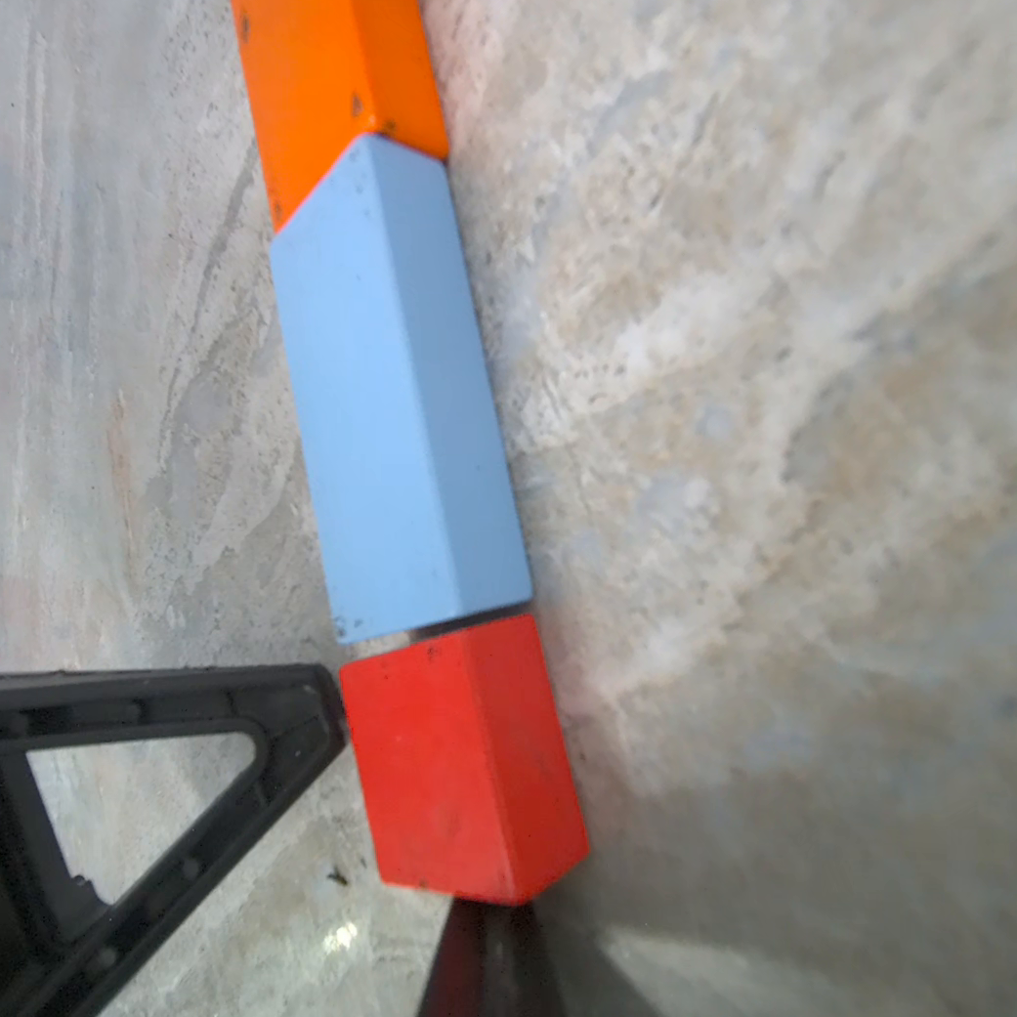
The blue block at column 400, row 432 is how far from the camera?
85 mm

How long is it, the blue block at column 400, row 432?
60 mm

